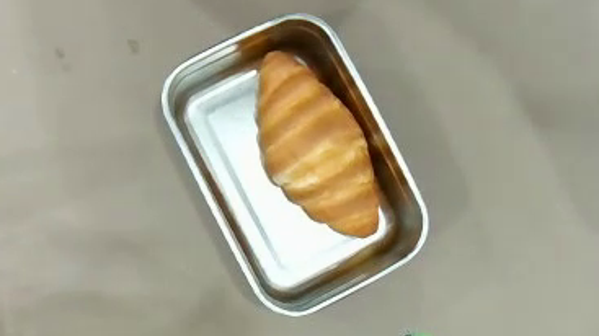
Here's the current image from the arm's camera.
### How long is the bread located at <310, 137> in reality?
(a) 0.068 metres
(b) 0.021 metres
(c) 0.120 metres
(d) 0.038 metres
(c) 0.120 metres

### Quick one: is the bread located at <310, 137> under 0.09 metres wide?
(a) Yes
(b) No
(a) Yes

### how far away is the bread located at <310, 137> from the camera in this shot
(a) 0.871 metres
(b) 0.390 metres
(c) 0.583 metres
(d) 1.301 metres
(b) 0.390 metres

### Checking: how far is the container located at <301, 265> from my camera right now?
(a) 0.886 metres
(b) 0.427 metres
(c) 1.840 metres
(b) 0.427 metres

